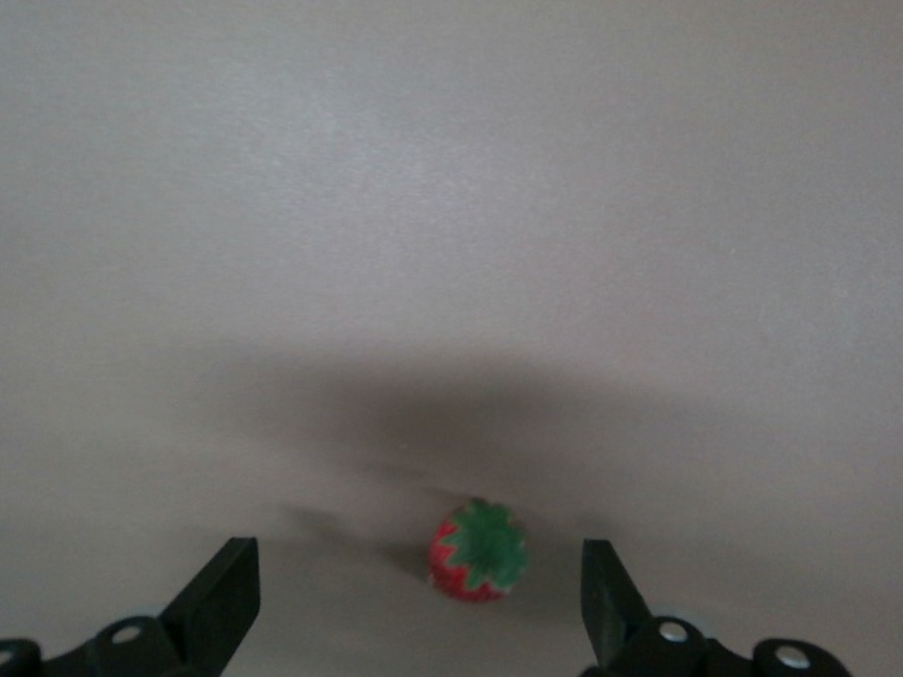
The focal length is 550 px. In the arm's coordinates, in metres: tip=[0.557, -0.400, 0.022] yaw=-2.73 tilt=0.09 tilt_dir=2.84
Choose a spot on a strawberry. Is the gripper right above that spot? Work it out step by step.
Strawberry: at (477, 553)
Spot straight below the gripper: (421, 513)
Offset right in the image ≈ 0.017 m
Offset up in the image ≈ -0.006 m
Image right, in the arm's axes = (cos(yaw), sin(yaw)) = (cos(-2.73), sin(-2.73)) = (-0.916, -0.400)
Image up, in the arm's axes = (-sin(yaw), cos(yaw)) = (0.400, -0.916)
Move = offset right × image right + offset up × image up = 0.017 × (-0.916, -0.400) + (-0.006) × (0.400, -0.916) = (-0.018, -0.001) m
Goal = tip + move = (0.557, -0.400) + (-0.018, -0.001) = (0.539, -0.401) m
Length of the move = √((-0.018)² + (-0.001)²) = 0.018 m
Lined up (within 0.02 m)? 0.018 < 0.02, so yes
